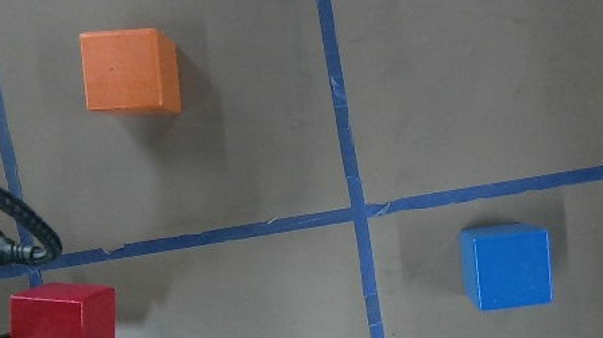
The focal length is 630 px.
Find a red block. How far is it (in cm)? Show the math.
Pixel: (55, 314)
Edge pixels: (11, 315), (115, 316)
Span in pixels = √((115 - 11)² + (316 - 315)²) = 104 px
True span ≈ 6.3 cm
Distance = focal length · true span / span in pixels = 630 · 6.3 / 104 = 38.2 cm
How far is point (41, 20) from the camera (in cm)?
44.0
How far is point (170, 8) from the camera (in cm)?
43.7
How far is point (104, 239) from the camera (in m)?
0.461
